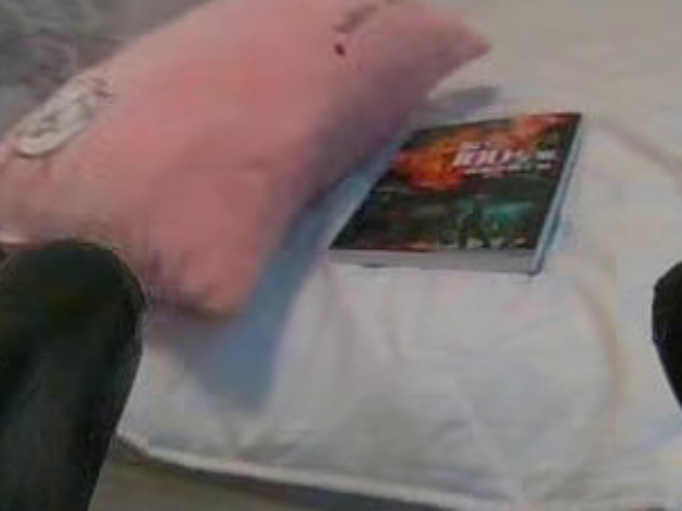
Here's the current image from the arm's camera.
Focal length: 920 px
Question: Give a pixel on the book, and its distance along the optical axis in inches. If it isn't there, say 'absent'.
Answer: [462, 187], 26.0 inches

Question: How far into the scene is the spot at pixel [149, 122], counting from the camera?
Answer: Measured from the camera, the spot at pixel [149, 122] is 23.7 inches away.

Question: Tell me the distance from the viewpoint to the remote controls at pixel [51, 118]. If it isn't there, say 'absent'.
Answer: absent

